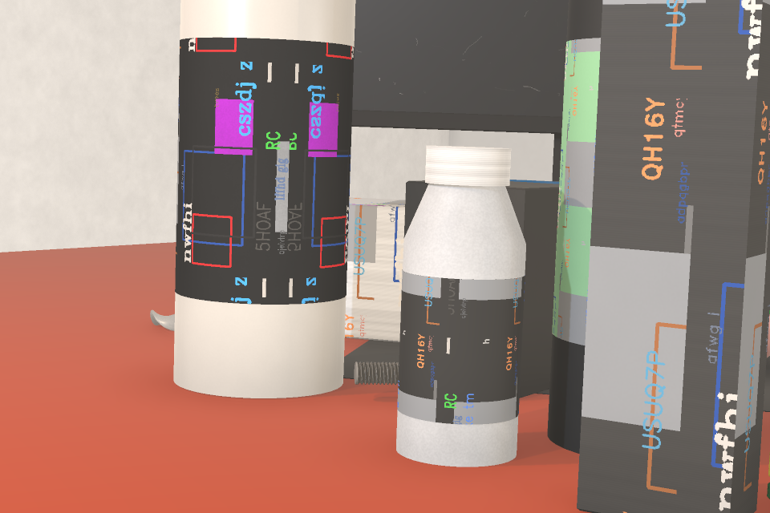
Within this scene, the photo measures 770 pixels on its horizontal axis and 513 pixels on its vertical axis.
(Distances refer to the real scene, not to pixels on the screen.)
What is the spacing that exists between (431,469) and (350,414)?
0.281 ft

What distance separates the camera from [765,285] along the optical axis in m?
0.387

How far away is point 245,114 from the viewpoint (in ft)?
1.731

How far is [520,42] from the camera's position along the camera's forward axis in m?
0.896

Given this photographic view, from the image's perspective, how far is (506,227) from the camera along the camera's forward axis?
44.3cm

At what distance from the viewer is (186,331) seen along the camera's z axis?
551 mm

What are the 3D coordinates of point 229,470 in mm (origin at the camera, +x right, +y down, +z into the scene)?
(-52, 72, 429)

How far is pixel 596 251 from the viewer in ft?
1.269

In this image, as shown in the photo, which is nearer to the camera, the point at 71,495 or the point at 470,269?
the point at 71,495

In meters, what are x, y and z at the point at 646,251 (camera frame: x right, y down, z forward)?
(0.078, -0.002, 0.379)

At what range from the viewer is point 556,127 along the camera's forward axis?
0.898 m

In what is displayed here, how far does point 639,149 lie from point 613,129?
1.0 cm

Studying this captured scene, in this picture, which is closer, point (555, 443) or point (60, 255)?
point (555, 443)

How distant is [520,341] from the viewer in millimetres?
454

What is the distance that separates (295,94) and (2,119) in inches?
106.23

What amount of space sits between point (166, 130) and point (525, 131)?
270.7 cm

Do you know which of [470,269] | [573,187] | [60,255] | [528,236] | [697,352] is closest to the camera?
[697,352]
